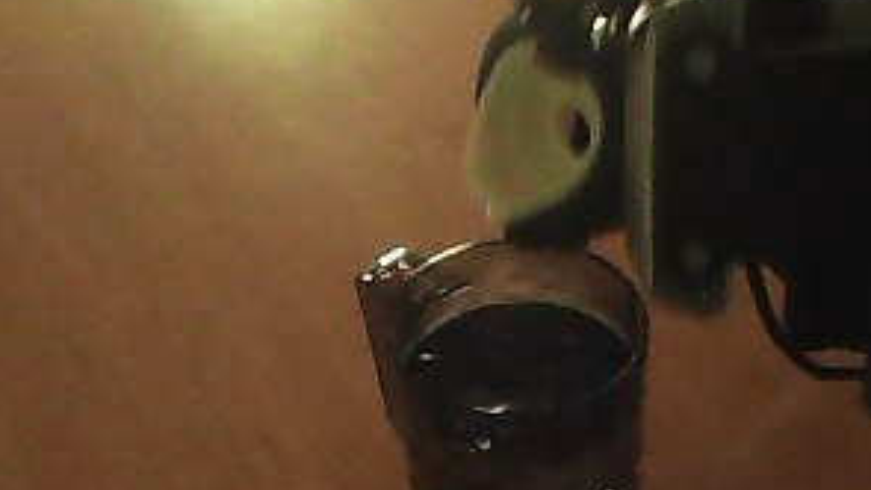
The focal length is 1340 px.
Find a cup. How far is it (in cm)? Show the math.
Pixel: (524, 426)
Edge pixels: (397, 436), (640, 412)
Size in the image = √((640 - 397)² + (436 - 412)²) = 244 px
Real size ≈ 7.5 cm
Depth = focal length × real size / size in the image = 1340 × 7.5 / 244 = 41.2 cm
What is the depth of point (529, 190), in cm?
36.1
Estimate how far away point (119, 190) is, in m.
0.598
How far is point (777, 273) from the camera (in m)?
0.345
